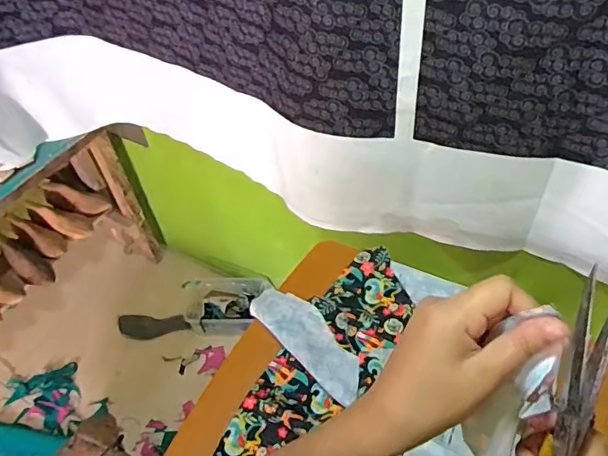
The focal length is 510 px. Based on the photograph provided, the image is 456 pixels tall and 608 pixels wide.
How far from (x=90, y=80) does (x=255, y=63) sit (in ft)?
2.148

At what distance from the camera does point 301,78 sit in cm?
80.0

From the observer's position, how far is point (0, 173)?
113.2cm

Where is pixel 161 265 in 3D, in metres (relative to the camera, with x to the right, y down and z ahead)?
(-0.456, 0.121, 1.660)

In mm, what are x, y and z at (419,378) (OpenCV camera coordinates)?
(61, 79, 268)

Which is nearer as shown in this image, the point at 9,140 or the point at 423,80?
the point at 423,80

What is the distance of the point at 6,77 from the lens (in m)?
1.123

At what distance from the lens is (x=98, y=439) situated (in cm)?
110.2

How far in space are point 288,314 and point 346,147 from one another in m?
0.297

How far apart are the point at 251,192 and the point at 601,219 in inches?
37.20

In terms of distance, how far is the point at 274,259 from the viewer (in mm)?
1540

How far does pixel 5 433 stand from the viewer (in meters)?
1.381

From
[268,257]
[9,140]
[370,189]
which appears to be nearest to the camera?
[370,189]

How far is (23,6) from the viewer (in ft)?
3.586

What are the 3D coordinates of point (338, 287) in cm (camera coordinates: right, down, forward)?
(5.3, 9.2, 79.2)

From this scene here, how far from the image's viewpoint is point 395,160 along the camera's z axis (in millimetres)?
855

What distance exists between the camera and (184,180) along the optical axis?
149.5 centimetres

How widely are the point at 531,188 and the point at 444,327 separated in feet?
2.086

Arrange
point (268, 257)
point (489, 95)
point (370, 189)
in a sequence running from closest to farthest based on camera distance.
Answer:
point (489, 95) < point (370, 189) < point (268, 257)

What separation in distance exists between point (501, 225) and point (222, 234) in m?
0.895

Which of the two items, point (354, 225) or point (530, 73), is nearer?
point (530, 73)

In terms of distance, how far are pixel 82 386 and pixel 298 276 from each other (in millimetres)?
927
